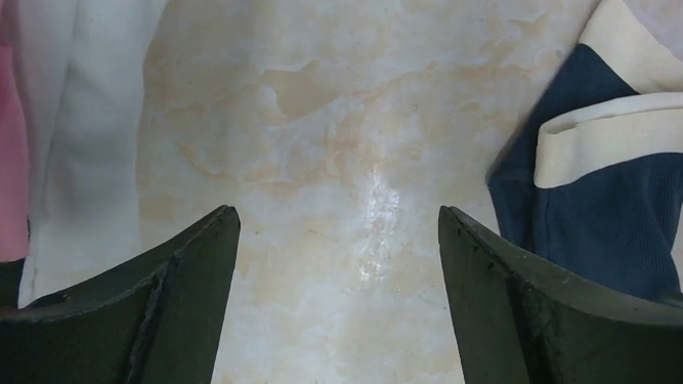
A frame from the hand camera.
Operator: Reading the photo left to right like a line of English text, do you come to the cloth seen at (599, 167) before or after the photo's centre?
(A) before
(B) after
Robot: (B) after
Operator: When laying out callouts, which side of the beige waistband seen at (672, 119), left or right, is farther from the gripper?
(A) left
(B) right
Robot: (B) right
